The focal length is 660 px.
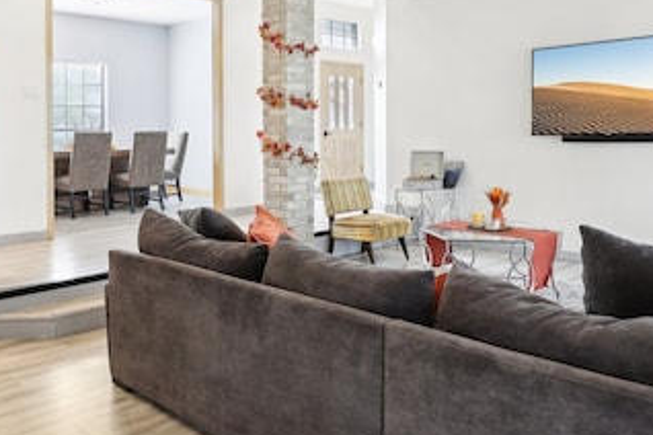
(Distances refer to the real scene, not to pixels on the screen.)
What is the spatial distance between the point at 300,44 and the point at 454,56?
6.12 ft

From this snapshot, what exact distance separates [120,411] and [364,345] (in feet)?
4.90

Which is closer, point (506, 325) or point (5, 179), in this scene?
point (506, 325)

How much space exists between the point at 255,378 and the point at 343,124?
7167 mm

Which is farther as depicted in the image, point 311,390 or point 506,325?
point 311,390

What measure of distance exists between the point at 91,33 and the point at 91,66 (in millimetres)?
466

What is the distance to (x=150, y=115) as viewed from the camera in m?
9.81

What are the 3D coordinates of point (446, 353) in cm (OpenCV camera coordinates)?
(32, 35, 181)

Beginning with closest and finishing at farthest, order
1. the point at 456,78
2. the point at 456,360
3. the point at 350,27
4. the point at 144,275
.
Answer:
the point at 456,360
the point at 144,275
the point at 456,78
the point at 350,27

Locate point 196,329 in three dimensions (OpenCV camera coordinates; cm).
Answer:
(-51, 42, 267)

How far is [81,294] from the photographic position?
4.46m

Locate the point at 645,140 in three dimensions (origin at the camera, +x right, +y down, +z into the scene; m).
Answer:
(2.66, -0.65, 5.40)

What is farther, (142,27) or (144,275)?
(142,27)

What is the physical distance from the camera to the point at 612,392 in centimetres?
152

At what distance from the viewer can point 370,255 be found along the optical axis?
19.4ft

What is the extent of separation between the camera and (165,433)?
110 inches

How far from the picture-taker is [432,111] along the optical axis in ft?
22.6

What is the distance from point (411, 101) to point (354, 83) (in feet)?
8.18

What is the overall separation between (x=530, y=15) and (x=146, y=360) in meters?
4.77

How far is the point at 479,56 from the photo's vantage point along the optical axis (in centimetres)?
643

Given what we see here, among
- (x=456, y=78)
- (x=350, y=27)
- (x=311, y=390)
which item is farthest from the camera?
(x=350, y=27)

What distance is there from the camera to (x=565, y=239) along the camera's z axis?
19.8ft

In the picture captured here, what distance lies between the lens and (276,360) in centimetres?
231
